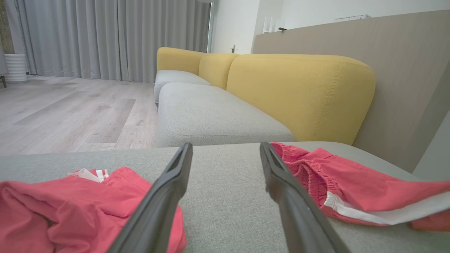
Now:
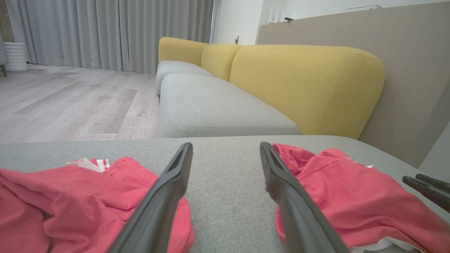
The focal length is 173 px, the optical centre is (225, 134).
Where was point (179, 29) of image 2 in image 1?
[176, 38]
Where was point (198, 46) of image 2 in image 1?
[195, 55]
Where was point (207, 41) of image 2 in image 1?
[204, 50]
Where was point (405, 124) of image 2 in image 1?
[397, 129]
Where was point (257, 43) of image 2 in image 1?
[253, 52]
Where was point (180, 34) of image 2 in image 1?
[178, 43]
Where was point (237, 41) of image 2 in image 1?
[233, 50]
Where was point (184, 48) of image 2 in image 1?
[182, 57]
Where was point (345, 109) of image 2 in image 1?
[338, 115]
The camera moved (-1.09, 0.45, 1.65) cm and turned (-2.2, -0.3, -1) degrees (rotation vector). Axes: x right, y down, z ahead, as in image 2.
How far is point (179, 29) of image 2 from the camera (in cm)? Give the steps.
In image 1: (176, 38)
Lens distortion: small
With the camera's turn undone = (176, 38) rotated by (2.2, 0.3, 1) degrees = (178, 28)
Shift in x = 178 - 179 = -1 px, too small to triangulate
Estimated depth ≈ 305.8 cm
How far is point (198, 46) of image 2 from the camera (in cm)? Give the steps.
In image 1: (195, 55)
Lens distortion: small
With the camera's turn undone = (195, 55) rotated by (2.2, 0.3, 1) degrees = (197, 46)
Shift in x = 197 - 198 = -1 px, too small to triangulate
Estimated depth ≈ 249.9 cm
